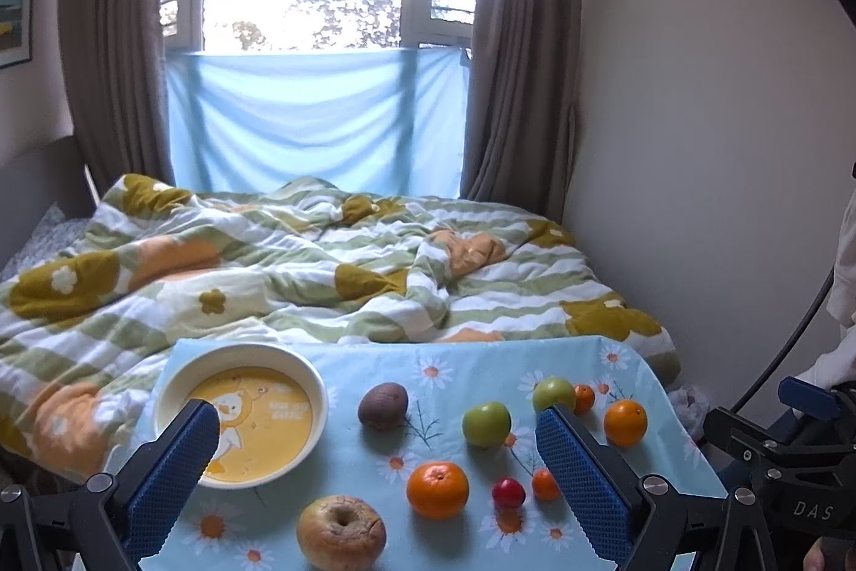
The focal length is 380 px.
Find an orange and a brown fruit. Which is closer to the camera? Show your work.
Orange: pixel (438, 488), depth: about 29.1 cm
Brown fruit: pixel (383, 408), depth: about 37.6 cm
Depths: 29.1 < 37.6
Answer: orange
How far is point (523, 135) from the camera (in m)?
1.351
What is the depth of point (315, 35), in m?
1.250
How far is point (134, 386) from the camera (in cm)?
59.7
